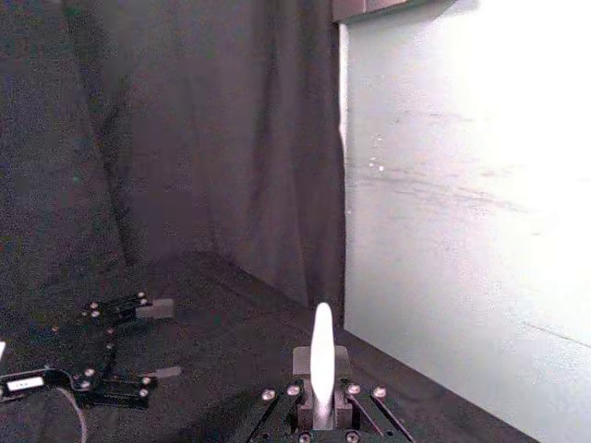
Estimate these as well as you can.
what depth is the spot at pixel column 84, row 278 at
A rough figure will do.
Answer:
71 centimetres
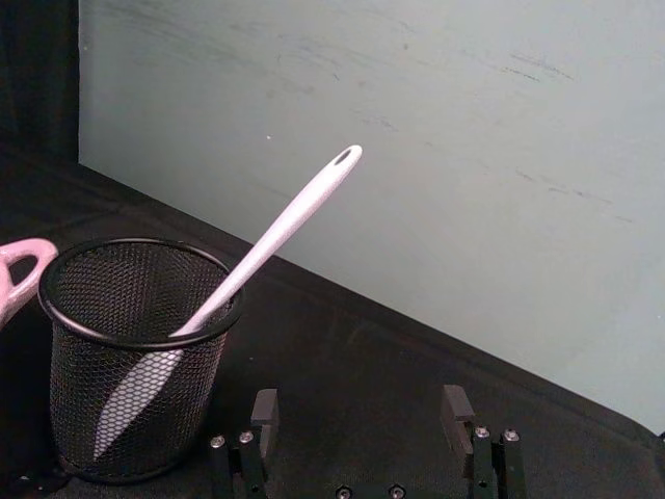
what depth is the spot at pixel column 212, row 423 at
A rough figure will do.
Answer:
26 centimetres
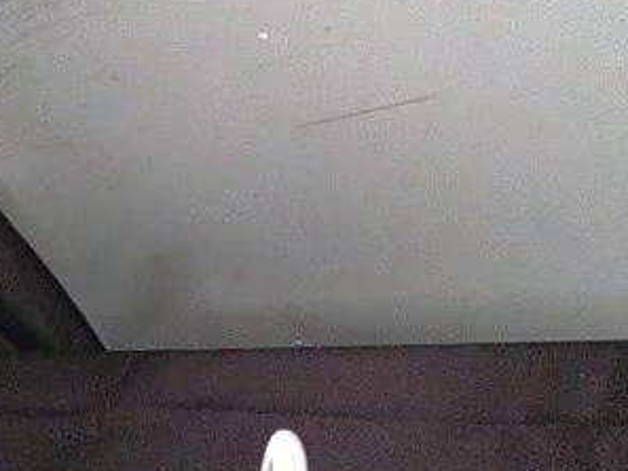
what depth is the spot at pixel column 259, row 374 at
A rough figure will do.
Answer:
43 centimetres
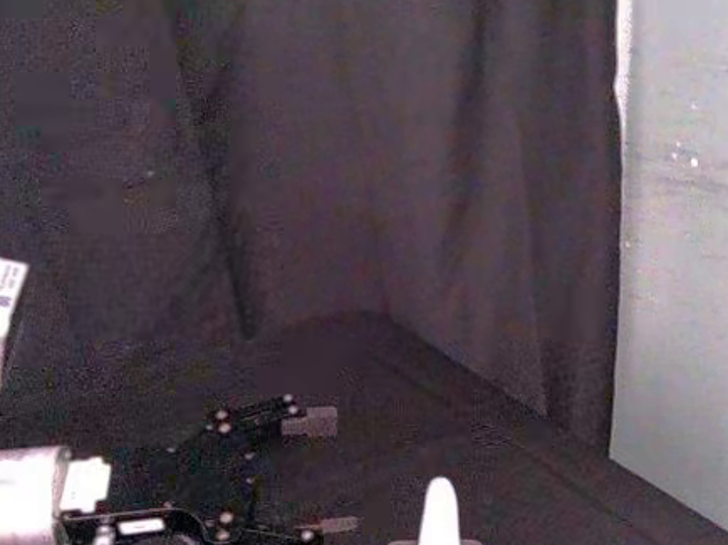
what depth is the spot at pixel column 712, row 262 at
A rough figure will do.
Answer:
74 centimetres
